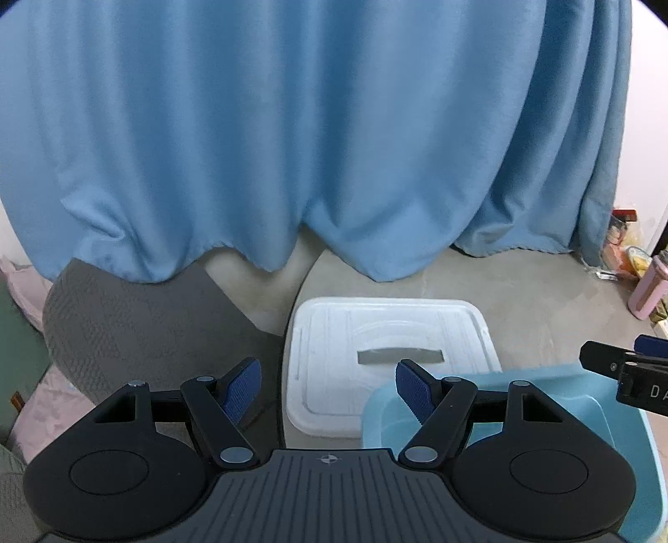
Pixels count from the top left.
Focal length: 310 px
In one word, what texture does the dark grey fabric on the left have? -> Quilted
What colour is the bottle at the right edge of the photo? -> Pink
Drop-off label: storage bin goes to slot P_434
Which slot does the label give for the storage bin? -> The label gives slot P_434 for the storage bin.
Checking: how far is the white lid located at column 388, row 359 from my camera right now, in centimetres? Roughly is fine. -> 45 centimetres.
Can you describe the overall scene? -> A black gripper with two open jaws is at the bottom of the view, in front of a long hanging curtain. Beyond it are a lidded plastic container and an open plastic tub, with padded fabric on the left. A few small items, including a bottle, sit near the wall on the right.
